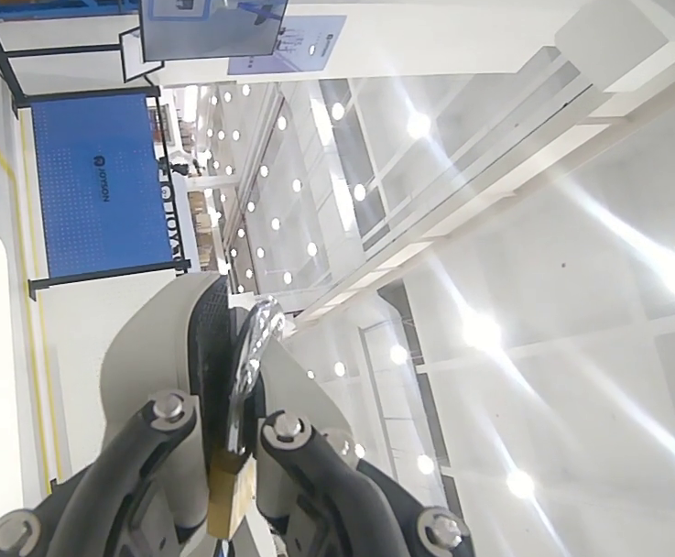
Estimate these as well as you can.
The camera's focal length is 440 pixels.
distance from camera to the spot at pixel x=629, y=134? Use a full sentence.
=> The camera is separated from the spot at pixel x=629, y=134 by 5.61 m.
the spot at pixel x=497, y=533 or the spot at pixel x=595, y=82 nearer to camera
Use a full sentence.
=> In the comparison between the spot at pixel x=497, y=533 and the spot at pixel x=595, y=82, the closer to the camera is the spot at pixel x=595, y=82.
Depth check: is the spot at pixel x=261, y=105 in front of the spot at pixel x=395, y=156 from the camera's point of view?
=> no
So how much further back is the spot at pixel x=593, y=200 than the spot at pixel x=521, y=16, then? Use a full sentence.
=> The difference in camera distance, the spot at pixel x=593, y=200 minus the spot at pixel x=521, y=16, is 2.35 m.
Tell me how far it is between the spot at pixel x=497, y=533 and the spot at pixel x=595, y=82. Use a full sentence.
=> The spot at pixel x=595, y=82 lies at a distance from the spot at pixel x=497, y=533 of about 6.06 m.
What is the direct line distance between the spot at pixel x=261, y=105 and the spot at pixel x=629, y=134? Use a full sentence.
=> Measured in 3D, the distance from the spot at pixel x=261, y=105 to the spot at pixel x=629, y=134 is 5.84 m.
